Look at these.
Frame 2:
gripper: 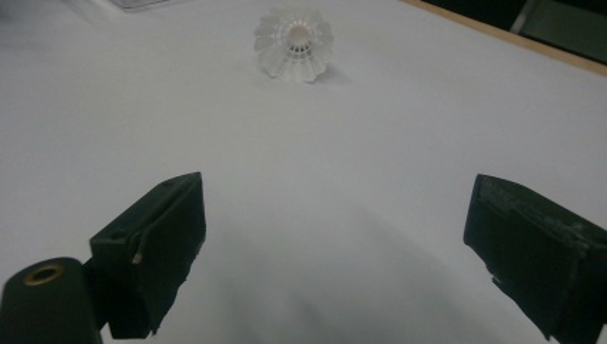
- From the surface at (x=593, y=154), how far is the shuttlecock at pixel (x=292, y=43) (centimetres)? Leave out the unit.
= 24.8
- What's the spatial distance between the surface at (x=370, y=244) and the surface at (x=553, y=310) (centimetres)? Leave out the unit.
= 10.4
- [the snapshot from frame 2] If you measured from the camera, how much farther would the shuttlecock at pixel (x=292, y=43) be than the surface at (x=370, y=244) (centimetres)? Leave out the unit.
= 9.0
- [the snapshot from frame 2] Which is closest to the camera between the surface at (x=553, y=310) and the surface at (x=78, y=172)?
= surface at (x=553, y=310)
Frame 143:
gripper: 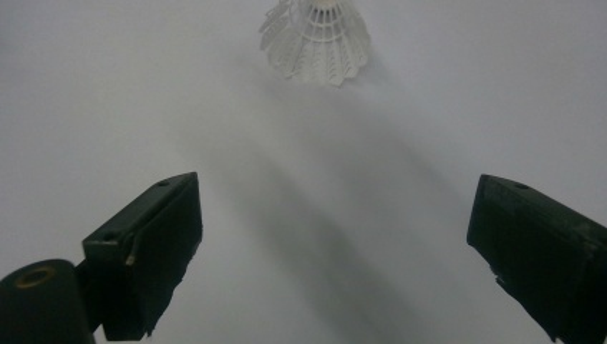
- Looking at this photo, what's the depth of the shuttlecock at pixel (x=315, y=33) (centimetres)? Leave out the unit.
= 21.7
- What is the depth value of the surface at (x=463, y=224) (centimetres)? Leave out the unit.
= 18.7
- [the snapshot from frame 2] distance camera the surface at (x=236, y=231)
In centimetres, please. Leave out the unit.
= 16.7
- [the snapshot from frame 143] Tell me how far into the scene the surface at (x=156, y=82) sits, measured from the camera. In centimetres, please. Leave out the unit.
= 20.7
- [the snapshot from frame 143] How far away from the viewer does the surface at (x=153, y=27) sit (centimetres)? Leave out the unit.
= 21.7
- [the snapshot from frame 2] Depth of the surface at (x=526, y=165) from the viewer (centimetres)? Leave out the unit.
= 22.0
